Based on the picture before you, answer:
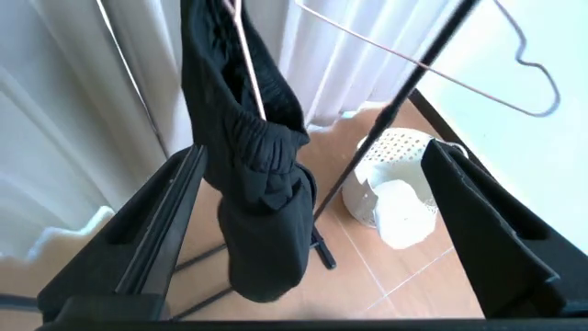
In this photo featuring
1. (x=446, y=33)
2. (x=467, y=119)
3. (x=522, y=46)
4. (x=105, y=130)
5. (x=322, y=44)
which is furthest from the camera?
(x=467, y=119)

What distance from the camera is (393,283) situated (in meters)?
1.307

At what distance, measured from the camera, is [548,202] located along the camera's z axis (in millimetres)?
1393

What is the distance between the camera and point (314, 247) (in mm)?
1313

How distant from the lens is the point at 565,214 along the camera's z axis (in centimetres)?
135.0

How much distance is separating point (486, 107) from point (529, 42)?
12.98 inches

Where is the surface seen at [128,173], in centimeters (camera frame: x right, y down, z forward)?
(-57.0, 2.6, 105.3)

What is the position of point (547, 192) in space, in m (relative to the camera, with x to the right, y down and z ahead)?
(1.194, 0.125, 1.382)

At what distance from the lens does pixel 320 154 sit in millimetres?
1571

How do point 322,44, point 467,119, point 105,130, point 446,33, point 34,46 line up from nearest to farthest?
1. point 446,33
2. point 34,46
3. point 105,130
4. point 322,44
5. point 467,119

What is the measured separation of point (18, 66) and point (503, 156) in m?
1.842

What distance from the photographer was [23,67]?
0.587m

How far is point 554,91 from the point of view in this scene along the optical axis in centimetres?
121.7

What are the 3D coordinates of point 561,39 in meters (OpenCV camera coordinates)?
(1.039, -0.486, 1.140)

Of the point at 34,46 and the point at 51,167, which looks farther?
the point at 51,167

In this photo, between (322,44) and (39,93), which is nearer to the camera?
(39,93)

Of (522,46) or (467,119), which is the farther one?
(467,119)

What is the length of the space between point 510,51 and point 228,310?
1.612 m

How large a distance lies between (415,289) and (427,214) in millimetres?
420

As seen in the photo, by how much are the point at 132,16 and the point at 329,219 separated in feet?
3.586

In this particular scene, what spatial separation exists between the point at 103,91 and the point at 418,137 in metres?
1.184

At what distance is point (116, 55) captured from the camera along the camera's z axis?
63.9cm

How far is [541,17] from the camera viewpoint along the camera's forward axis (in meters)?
1.167
